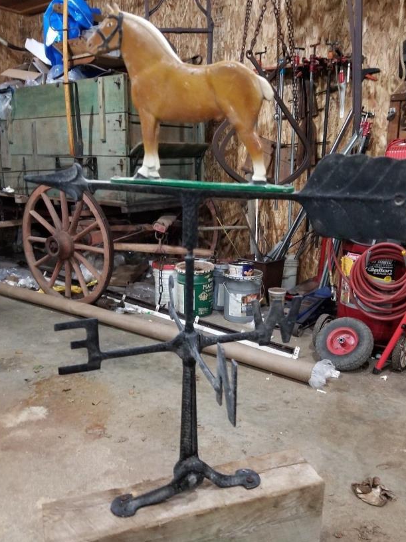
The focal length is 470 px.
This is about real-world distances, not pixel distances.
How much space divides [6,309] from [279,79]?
2.92m

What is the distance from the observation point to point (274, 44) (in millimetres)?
4108

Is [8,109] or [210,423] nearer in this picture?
[210,423]

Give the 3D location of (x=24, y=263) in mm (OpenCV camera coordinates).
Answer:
(-1963, -84, 5151)

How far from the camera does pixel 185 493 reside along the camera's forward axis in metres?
1.26

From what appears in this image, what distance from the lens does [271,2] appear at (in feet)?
13.1

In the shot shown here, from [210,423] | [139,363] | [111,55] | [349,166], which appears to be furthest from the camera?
[111,55]

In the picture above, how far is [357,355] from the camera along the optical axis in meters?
2.78

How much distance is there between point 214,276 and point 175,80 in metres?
2.68

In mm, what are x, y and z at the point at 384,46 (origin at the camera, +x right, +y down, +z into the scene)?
(1395, -1725, 3609)

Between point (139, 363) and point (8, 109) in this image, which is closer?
point (139, 363)

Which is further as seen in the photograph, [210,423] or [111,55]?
[111,55]

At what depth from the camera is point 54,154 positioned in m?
3.98

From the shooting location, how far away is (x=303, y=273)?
4.27 meters

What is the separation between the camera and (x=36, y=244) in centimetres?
544

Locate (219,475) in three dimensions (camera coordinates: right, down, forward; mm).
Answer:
(45, 559, 1279)

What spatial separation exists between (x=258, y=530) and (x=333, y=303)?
247 centimetres

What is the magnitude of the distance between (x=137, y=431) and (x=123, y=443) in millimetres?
107

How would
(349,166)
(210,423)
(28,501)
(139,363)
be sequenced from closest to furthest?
(349,166) → (28,501) → (210,423) → (139,363)

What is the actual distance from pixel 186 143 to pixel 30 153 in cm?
147

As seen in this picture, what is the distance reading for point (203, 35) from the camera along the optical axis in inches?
177

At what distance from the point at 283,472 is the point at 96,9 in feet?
13.2

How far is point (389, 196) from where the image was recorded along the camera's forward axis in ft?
3.18
